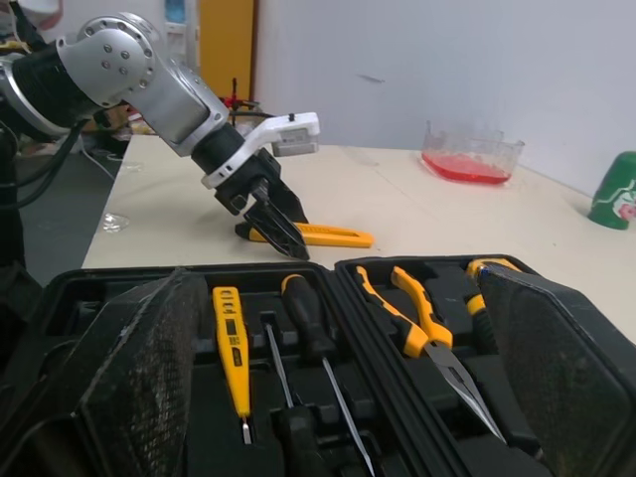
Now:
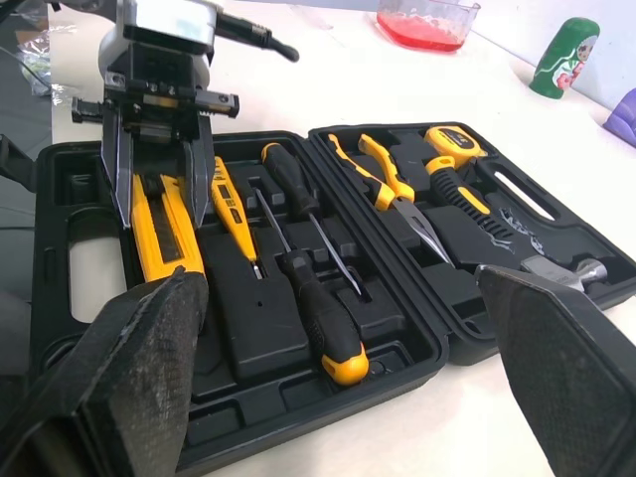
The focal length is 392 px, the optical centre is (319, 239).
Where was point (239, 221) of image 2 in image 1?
[240, 363]
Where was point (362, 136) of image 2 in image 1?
[394, 269]
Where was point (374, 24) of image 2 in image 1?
[419, 161]
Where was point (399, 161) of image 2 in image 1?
[436, 298]
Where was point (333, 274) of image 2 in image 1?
[344, 440]
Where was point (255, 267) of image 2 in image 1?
[245, 426]
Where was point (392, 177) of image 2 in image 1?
[425, 316]
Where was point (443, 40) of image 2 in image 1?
[489, 173]
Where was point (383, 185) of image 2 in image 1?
[413, 326]
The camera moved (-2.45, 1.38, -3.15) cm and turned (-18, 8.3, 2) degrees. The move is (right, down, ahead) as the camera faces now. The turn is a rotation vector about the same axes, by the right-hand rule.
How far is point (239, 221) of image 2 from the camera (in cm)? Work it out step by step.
In image 1: (240, 363)
Lens distortion: small
Without the rotation = (240, 363) rotated by (18, -8.3, -2) degrees = (186, 242)
Disparity in x = 186 - 239 = -53 px
Pixels from centre = 186 - 319 = -133 px
Depth = (focal length * move right - pixels from centre * move ahead) / disparity = (392 * (-2.45) - (-133) * (-3.15)) / (-53) = (-960.4 - 418.95) / (-53) = -1379.35 / (-53) = 26.0 cm
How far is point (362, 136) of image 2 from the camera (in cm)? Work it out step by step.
In image 1: (394, 269)
Lens distortion: small
Without the rotation = (394, 269) rotated by (18, -8.3, -2) degrees = (336, 143)
Disparity in x = 336 - 362 = -26 px
Pixels from centre = 336 - 319 = 17 px
Depth = (focal length * move right - pixels from centre * move ahead) / disparity = (392 * (-2.45) - 17 * (-3.15)) / (-26) = (-960.4 - (-53.55)) / (-26) = -906.85 / (-26) = 34.9 cm
